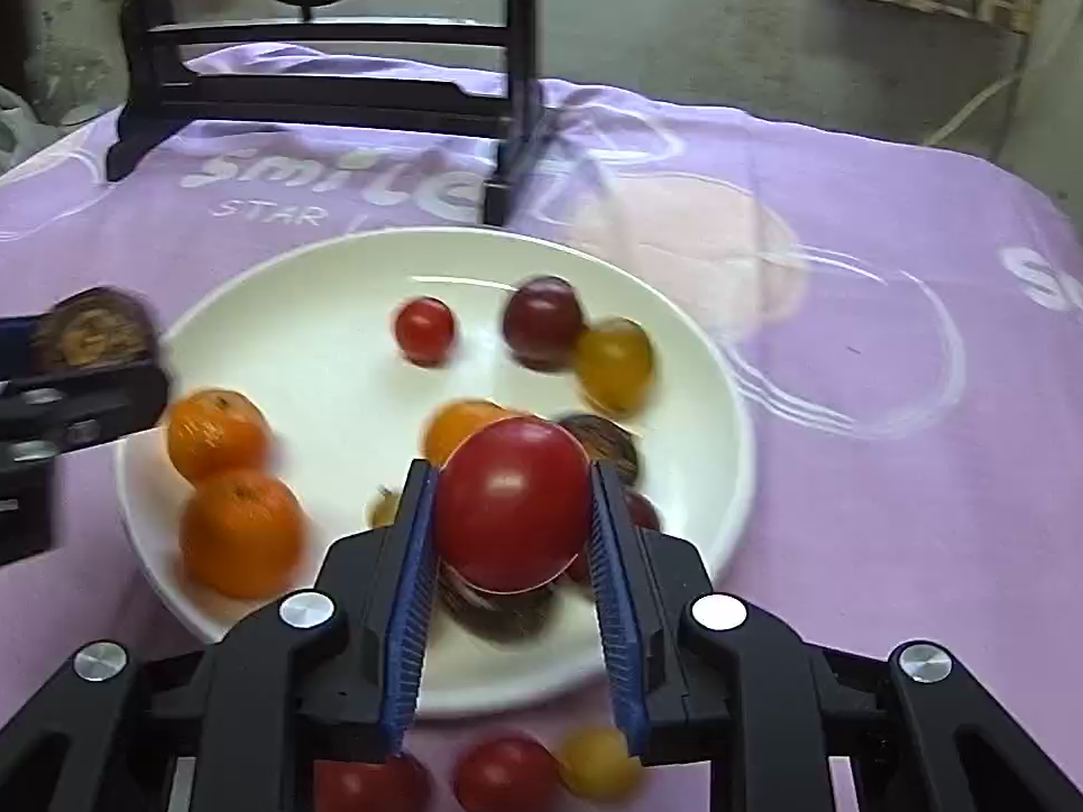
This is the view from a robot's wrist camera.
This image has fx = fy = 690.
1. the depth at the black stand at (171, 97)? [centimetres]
roughly 54.2 cm
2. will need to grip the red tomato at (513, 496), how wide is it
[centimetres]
roughly 2.5 cm
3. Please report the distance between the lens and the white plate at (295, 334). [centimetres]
roughly 33.2 cm
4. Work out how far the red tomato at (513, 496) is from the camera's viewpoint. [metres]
roughly 0.106 m
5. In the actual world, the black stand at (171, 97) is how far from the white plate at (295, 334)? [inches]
roughly 13.8 in
